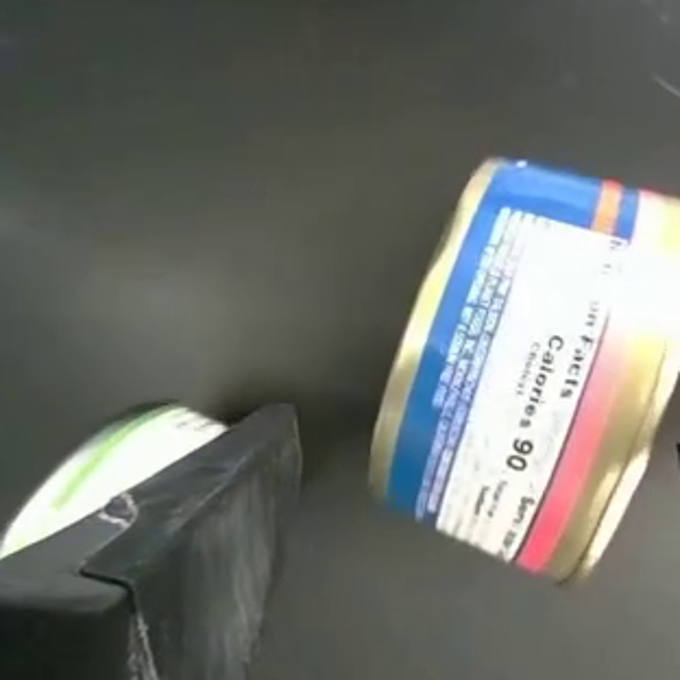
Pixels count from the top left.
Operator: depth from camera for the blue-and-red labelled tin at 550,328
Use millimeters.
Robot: 117 millimeters
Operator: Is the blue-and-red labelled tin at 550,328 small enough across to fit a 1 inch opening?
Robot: no
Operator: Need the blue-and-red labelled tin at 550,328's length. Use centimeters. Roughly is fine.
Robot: 7 centimeters
